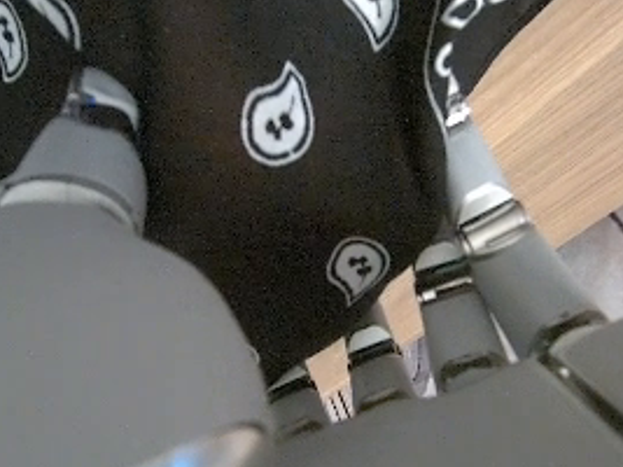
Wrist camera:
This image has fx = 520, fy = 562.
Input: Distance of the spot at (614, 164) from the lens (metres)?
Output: ~0.329 metres
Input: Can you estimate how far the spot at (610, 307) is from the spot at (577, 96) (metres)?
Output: ~0.186 metres
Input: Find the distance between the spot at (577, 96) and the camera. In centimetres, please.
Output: ~26.9 centimetres
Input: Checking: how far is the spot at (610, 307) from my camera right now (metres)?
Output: ~0.387 metres
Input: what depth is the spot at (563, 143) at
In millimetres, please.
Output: ~298 millimetres
